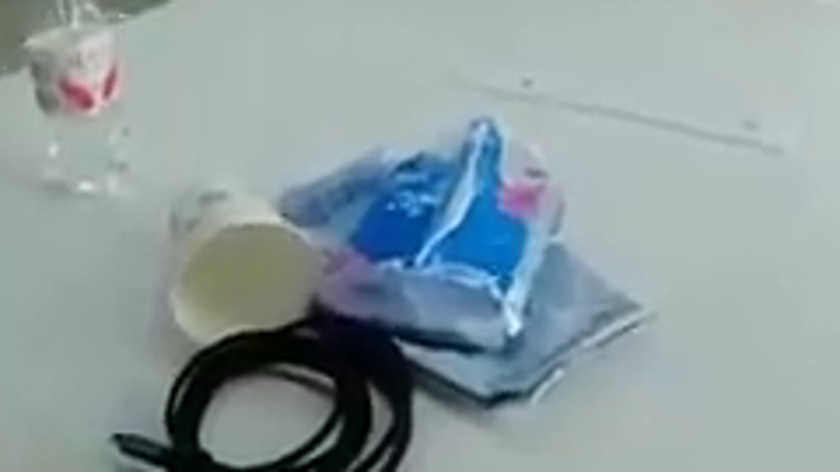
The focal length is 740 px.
If a scanner bar swept this photo starting at its right side, which would it pass over later, the bottle at 75,36 or the white paper cup? the bottle
If this photo were mirrored by mistake, on which side of the white paper cup would the bottle at 75,36 appear, right or left? right
